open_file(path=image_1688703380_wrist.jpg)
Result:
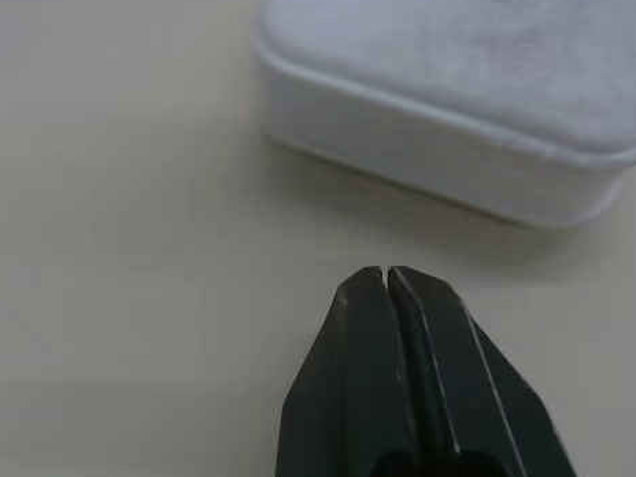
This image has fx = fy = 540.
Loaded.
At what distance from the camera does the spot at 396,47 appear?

The depth is 4.1in.

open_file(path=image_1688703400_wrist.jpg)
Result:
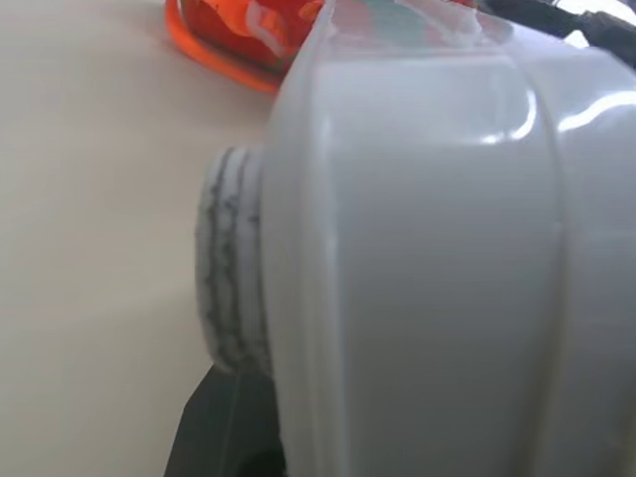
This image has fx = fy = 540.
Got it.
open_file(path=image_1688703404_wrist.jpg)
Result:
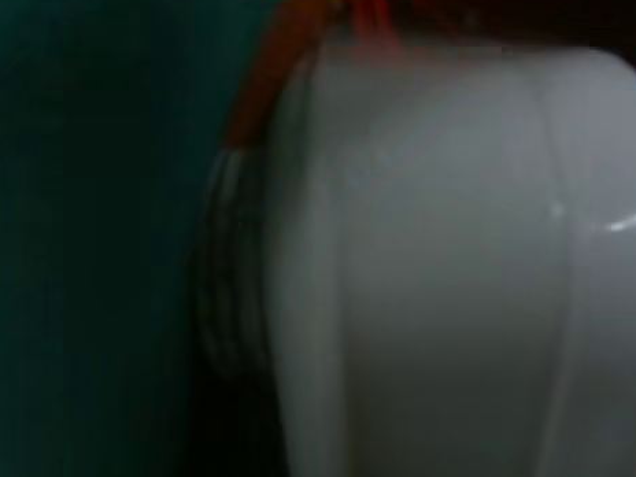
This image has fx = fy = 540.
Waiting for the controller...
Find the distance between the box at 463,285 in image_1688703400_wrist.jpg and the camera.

It's about 2.0in away.

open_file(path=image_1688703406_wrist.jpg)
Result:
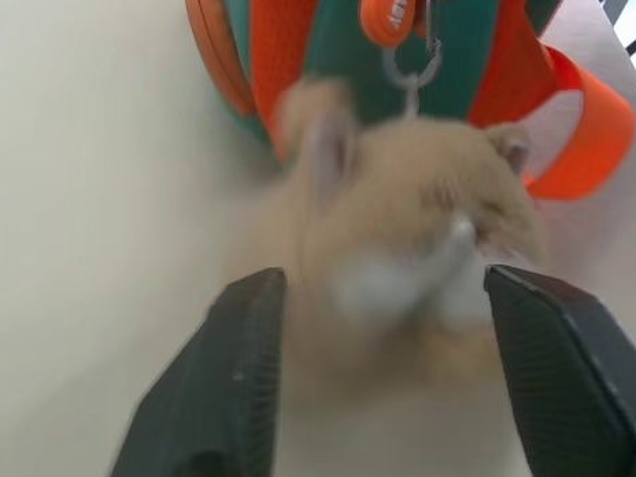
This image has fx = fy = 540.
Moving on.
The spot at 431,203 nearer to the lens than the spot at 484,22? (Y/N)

Y

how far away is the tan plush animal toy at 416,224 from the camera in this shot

Looks like 4.3in.

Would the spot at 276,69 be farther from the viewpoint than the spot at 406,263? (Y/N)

Y

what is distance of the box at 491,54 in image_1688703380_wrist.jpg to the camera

It's 4.0in away.

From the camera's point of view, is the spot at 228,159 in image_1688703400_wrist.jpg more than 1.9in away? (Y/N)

Y

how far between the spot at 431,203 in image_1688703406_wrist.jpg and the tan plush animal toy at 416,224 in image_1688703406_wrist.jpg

My estimate is 0.2in.

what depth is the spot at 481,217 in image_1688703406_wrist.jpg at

The depth is 4.4in.

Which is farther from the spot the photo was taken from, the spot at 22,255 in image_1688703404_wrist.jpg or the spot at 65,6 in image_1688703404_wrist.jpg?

It's the spot at 22,255 in image_1688703404_wrist.jpg.

